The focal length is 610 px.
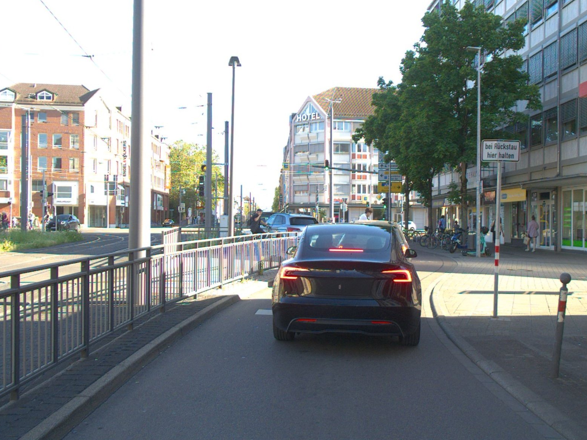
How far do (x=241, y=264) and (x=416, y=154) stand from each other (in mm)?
17003

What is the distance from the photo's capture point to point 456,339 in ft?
25.7

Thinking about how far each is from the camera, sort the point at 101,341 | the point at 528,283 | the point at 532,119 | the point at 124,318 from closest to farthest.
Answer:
the point at 101,341 < the point at 124,318 < the point at 528,283 < the point at 532,119

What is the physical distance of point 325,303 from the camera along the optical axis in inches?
271

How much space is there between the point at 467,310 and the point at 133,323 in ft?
18.4

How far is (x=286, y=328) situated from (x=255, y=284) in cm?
540

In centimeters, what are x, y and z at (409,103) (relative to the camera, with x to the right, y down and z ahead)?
(655, -626, 3398)

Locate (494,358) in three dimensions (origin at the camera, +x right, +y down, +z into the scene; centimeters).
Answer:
(222, 146, 664)

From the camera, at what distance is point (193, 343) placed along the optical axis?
736cm

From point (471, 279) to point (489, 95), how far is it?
1530cm

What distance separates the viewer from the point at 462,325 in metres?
8.71

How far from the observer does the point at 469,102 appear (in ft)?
89.5

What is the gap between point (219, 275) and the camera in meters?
11.4

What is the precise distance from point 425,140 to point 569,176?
20.6 feet

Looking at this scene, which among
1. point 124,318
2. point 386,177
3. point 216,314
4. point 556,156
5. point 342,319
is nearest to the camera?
point 342,319

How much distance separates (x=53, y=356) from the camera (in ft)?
17.1

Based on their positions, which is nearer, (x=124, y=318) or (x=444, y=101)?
(x=124, y=318)

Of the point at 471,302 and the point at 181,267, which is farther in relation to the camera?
the point at 471,302

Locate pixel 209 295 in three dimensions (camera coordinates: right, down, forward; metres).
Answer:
(-1.50, 1.28, 10.87)

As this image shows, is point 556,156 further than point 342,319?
Yes

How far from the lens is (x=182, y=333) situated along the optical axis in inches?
302

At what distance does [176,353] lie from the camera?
675 centimetres

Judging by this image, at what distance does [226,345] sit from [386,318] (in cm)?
196
